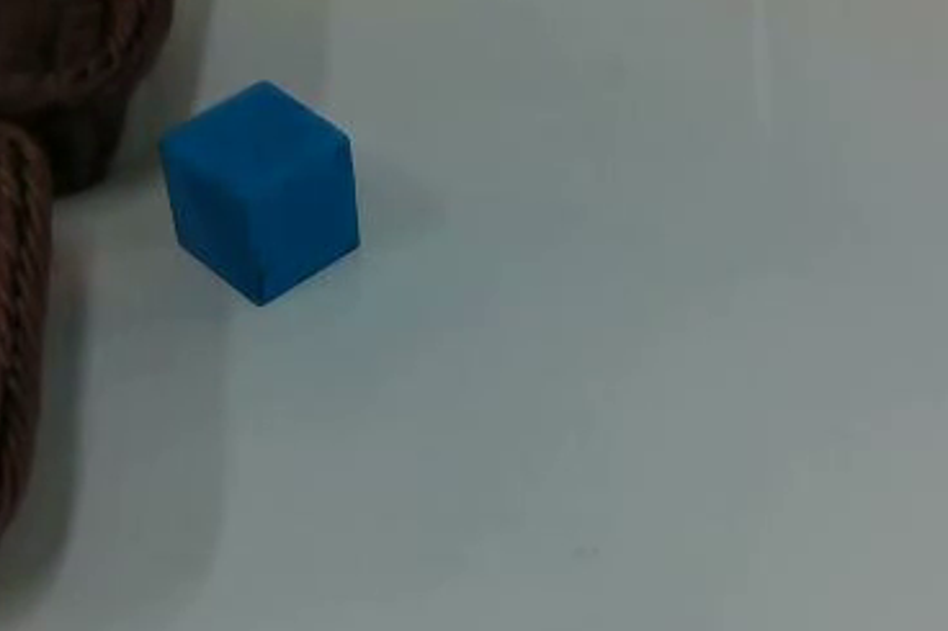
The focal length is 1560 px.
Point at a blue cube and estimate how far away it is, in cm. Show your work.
Location: (261, 176)
Edges: (217, 107), (311, 276)
Size in the image = sqrt((311 - 217)^2 + (276 - 107)^2) = 193 px
Real size: about 6.7 cm
Depth = focal length * real size / size in the image = 1560 * 6.7 / 193 = 54.2 cm
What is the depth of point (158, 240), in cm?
59.4
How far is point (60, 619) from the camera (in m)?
0.480
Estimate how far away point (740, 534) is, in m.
0.498
